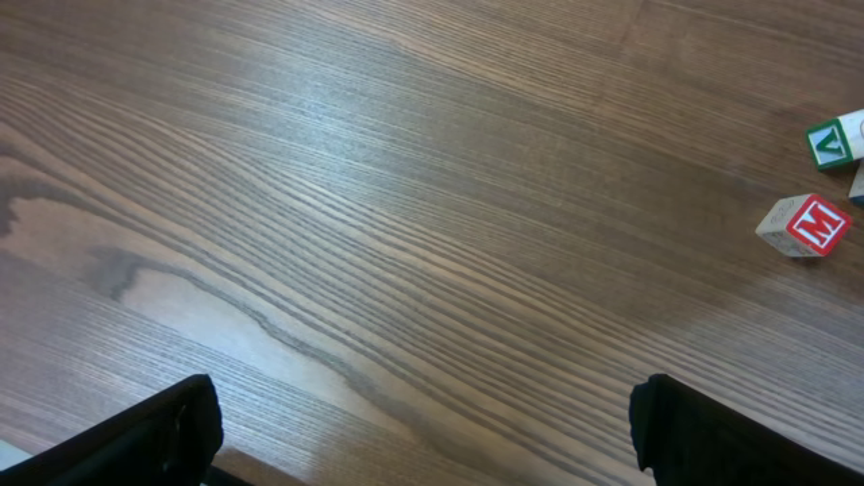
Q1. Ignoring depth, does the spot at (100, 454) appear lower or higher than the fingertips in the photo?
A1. lower

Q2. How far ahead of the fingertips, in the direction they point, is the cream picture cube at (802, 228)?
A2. 18.2 centimetres

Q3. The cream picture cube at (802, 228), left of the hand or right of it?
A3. right

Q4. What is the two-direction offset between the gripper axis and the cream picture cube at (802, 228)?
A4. right: 23.5 centimetres / down: 4.0 centimetres

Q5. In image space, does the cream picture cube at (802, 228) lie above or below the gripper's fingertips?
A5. above

